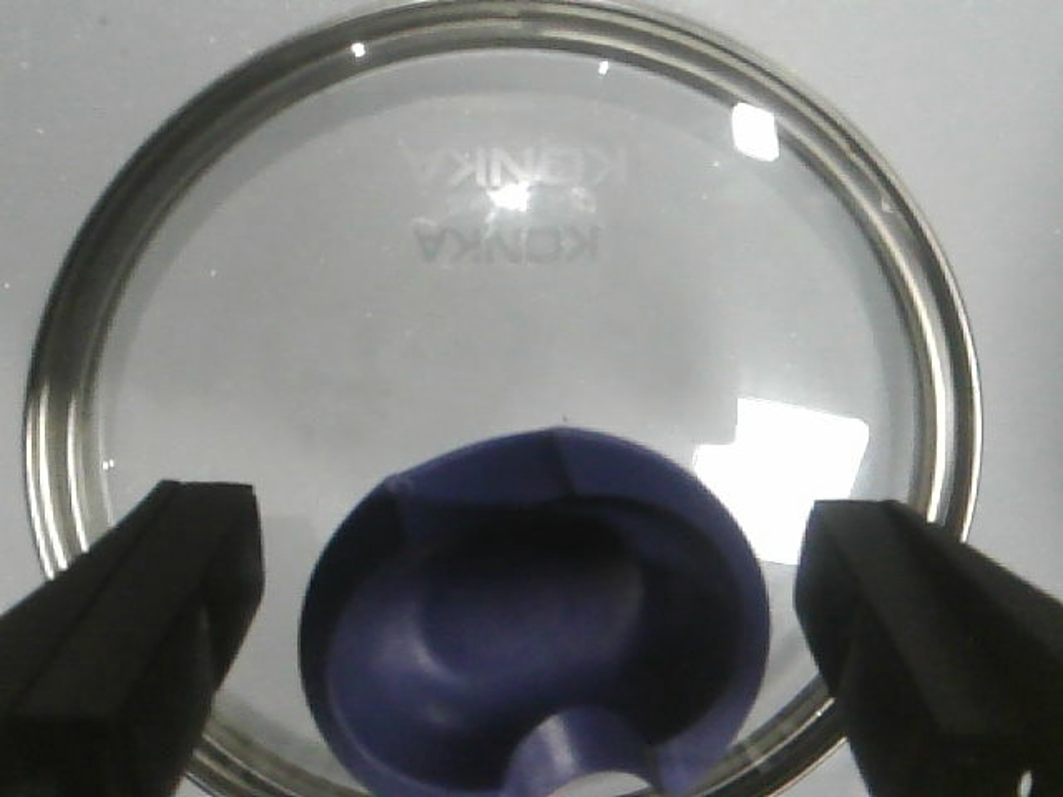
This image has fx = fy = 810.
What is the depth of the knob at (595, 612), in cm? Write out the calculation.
Actual size ≈ 6.0 cm
Edges: (303, 612), (768, 612)
Size in pixels = 768 − 303 = 465 px
Depth = focal length × actual size ÷ size in pixels = 810 × 6.0 ÷ 465 = 10.5 cm
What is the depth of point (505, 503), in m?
0.106
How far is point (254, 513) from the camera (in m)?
0.101
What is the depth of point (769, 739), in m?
0.177
